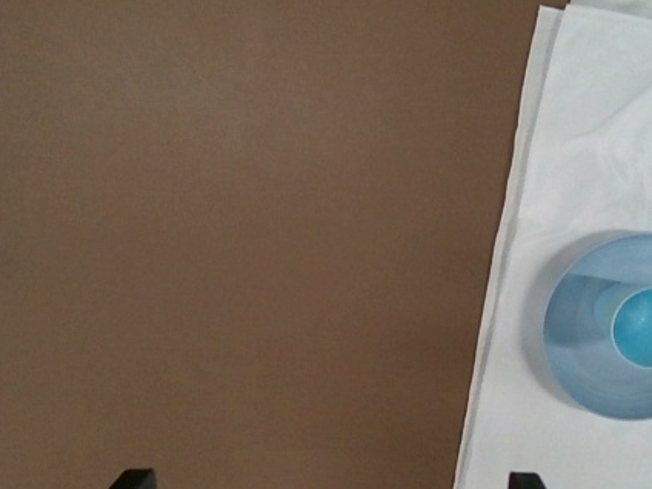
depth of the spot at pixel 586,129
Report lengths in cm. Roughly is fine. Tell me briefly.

Close to 58 cm.

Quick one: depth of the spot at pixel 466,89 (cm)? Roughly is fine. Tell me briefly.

Its depth is about 59 cm.

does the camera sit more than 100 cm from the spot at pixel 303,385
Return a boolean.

False

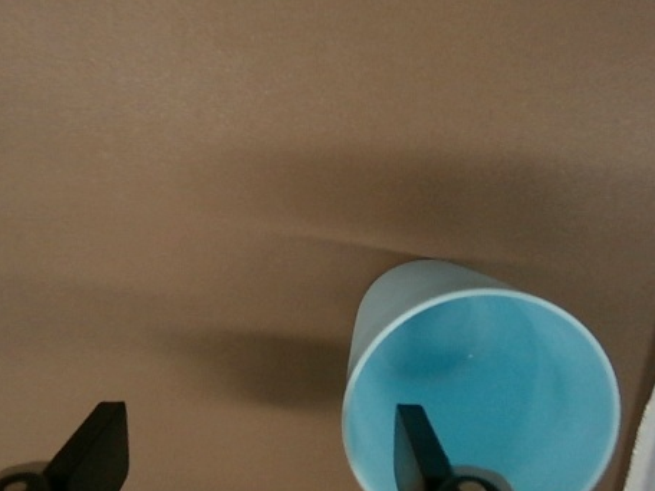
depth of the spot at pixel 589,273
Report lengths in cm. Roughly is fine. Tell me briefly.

Close to 23 cm.

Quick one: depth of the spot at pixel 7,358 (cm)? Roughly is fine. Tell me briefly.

Its depth is about 23 cm.

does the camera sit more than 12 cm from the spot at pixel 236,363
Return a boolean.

True

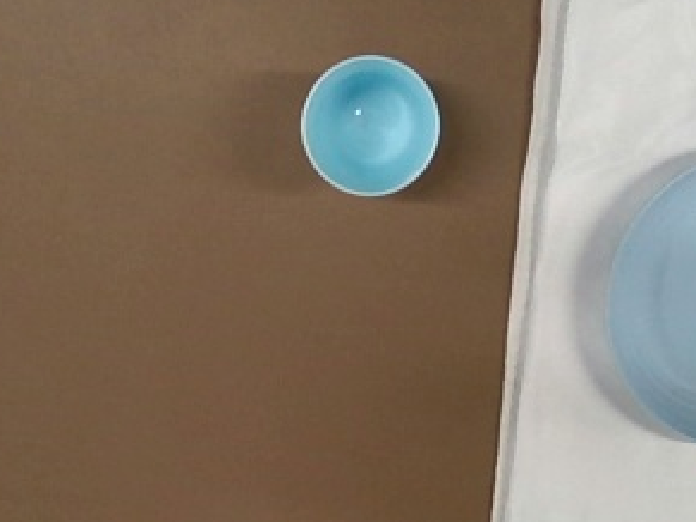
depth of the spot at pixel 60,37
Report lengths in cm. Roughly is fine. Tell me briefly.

Close to 59 cm.

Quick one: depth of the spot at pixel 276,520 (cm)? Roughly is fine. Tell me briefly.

Its depth is about 63 cm.

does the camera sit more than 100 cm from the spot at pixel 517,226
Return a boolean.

False

